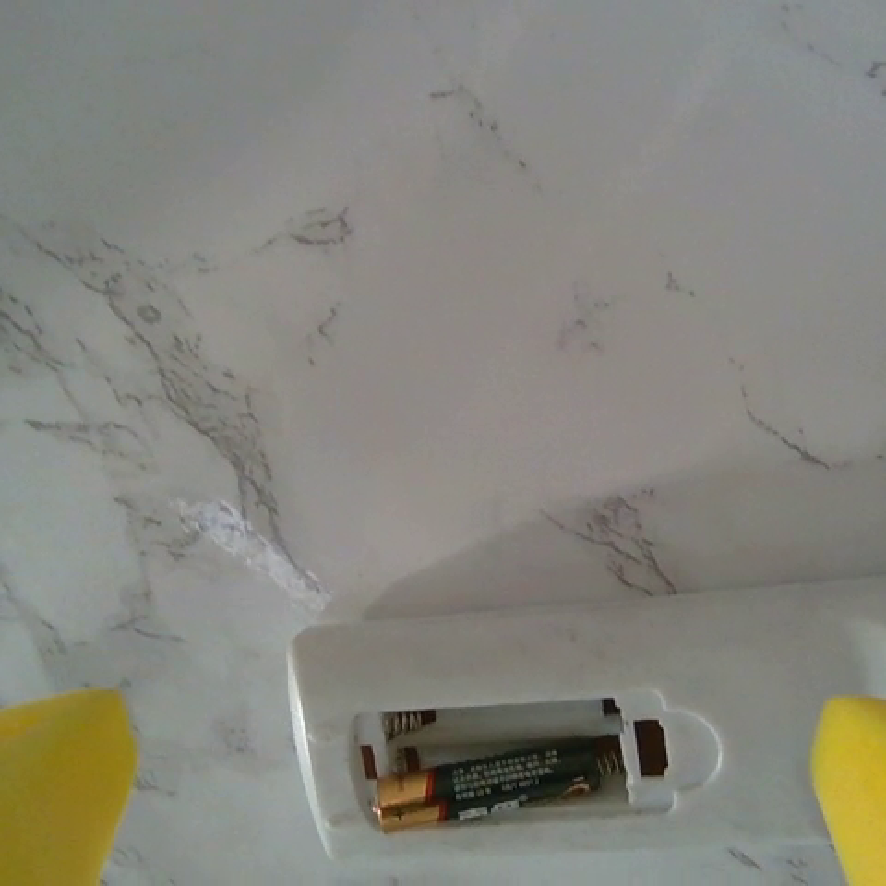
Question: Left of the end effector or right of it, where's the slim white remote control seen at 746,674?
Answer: right

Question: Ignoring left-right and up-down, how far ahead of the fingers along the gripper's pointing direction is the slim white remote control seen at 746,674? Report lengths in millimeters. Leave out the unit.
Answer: 33

